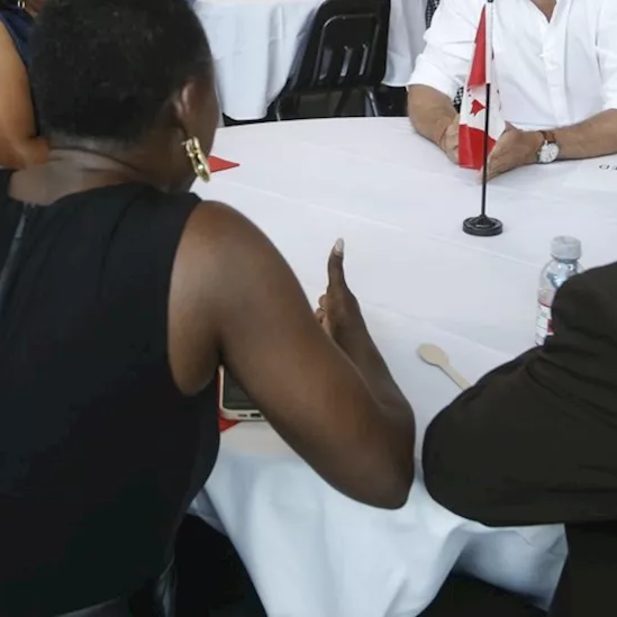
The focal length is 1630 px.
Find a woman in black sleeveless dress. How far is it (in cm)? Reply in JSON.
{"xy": [94, 341], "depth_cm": 191.6}
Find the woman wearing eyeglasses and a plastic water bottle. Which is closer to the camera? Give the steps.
Woman wearing eyeglasses: at (7, 32), depth ≈ 317.2 cm
Plastic water bottle: at (554, 280), depth ≈ 236.6 cm
Depths: 236.6 < 317.2
Closer: plastic water bottle
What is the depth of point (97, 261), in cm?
191.2
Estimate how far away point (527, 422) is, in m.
1.86
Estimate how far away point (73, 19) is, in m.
2.02
